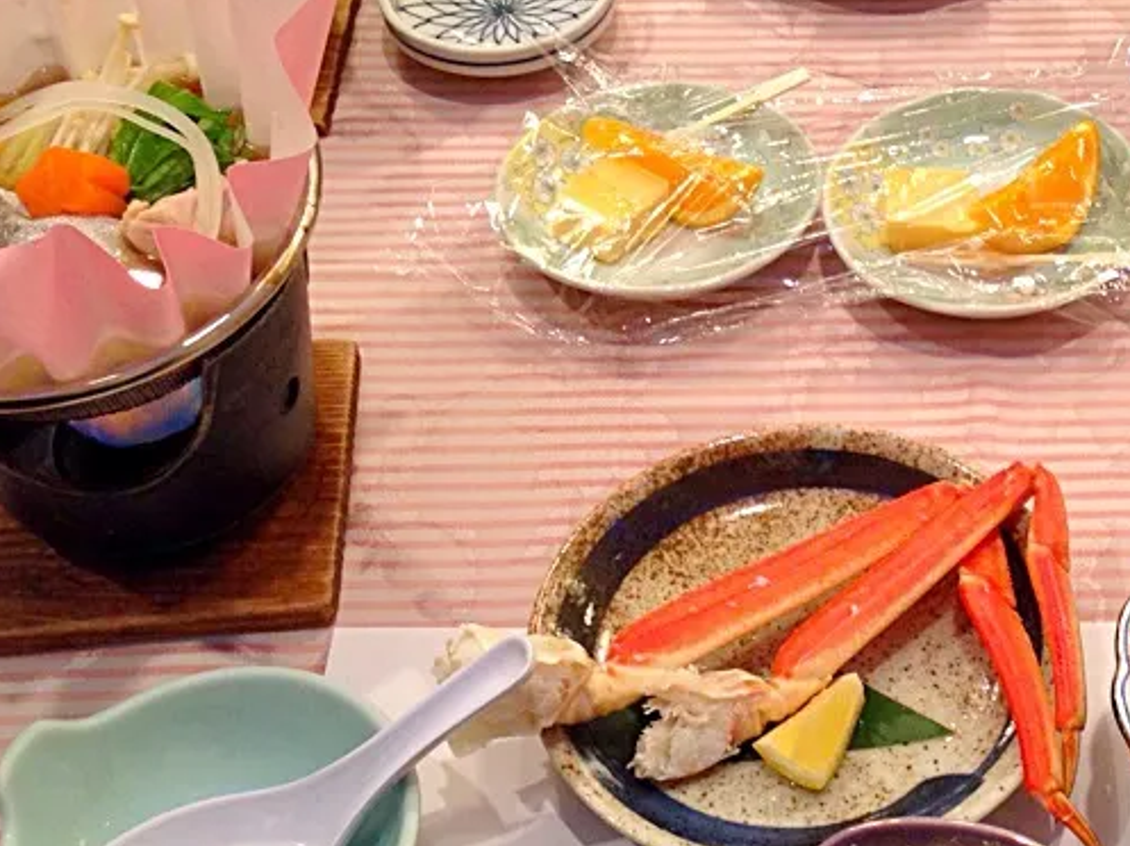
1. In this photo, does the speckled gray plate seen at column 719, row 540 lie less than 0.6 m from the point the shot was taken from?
no
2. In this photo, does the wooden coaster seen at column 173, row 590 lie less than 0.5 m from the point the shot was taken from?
no
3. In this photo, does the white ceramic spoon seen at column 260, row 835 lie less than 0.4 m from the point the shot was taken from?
no
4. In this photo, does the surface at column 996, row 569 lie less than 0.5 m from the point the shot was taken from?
no
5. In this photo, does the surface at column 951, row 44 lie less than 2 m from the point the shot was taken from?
yes
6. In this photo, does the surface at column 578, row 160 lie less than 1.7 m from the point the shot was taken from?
yes
